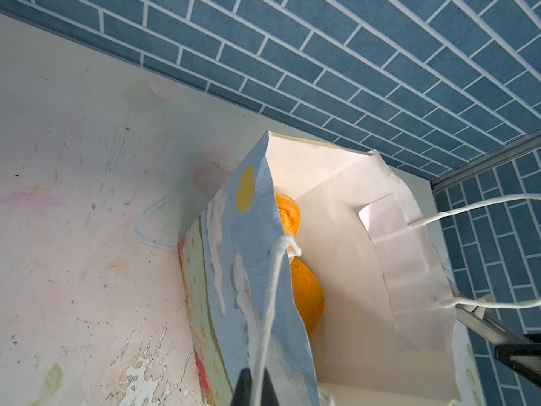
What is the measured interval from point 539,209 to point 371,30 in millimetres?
605

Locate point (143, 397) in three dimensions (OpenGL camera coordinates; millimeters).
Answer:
(-157, -224, -281)

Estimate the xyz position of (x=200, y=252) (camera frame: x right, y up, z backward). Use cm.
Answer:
(-7.3, -4.9, -25.6)

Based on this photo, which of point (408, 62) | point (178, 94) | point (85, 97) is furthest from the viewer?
point (408, 62)

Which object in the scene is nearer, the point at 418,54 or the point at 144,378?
the point at 144,378

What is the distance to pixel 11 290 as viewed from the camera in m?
0.261

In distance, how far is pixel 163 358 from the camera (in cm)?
30.7

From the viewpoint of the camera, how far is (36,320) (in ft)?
0.856

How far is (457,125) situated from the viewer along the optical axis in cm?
66.7

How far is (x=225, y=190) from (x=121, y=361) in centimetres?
25.7

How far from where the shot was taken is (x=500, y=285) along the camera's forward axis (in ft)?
2.283

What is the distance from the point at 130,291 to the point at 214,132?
0.295 meters

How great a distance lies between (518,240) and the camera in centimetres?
69.0

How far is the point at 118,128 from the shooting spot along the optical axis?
1.299ft

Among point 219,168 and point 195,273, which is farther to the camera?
point 219,168

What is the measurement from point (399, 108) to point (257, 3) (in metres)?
0.372

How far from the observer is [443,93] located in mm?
579
